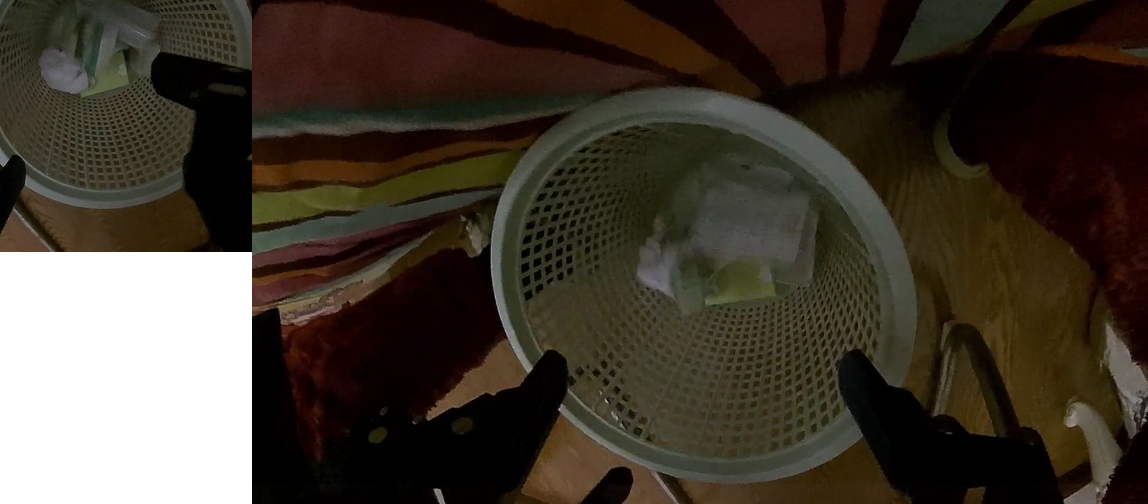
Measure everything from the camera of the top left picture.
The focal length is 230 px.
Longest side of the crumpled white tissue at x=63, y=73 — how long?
around 7.5 cm

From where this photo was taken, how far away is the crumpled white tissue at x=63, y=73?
around 29.8 cm

